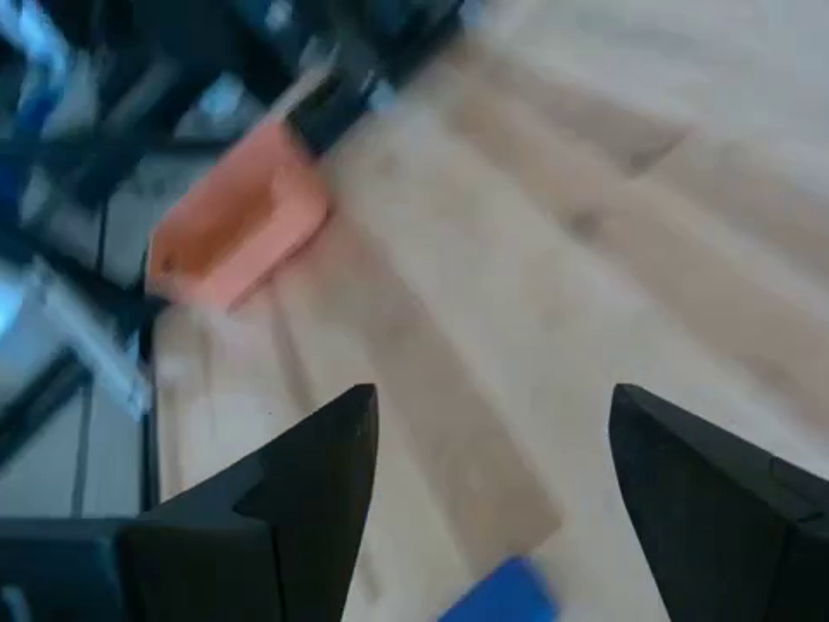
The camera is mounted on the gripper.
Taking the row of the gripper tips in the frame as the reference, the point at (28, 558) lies below it.
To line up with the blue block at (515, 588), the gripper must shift right.
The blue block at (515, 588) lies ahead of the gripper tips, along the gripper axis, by 0.068 m.
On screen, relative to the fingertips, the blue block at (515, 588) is lower.
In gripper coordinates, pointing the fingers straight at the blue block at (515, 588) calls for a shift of 0.016 m right and 0.116 m down.
